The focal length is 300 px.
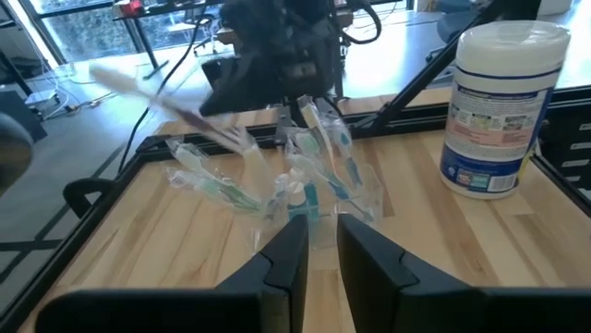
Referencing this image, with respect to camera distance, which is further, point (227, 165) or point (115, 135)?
point (115, 135)

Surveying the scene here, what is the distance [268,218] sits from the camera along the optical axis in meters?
0.371

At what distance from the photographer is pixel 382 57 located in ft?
10.726

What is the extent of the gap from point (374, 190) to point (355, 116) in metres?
0.216

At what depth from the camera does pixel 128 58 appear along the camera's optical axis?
4.196 m

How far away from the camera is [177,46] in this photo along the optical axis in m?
4.103

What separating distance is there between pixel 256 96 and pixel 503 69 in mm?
264

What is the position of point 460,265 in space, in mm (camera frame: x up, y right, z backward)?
(-112, 192, -349)

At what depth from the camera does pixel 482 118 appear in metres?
0.354

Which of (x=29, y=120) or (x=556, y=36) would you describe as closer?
(x=556, y=36)

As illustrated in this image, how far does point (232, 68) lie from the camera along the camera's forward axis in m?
0.310

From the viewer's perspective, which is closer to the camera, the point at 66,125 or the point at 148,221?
the point at 148,221

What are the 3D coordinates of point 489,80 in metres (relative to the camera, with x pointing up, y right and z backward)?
(0.098, 0.213, -0.327)

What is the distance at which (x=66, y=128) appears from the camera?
3124 mm

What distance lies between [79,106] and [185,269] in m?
4.071

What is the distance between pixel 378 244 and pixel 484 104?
1.129 feet

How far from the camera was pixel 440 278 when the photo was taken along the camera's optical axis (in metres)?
0.061
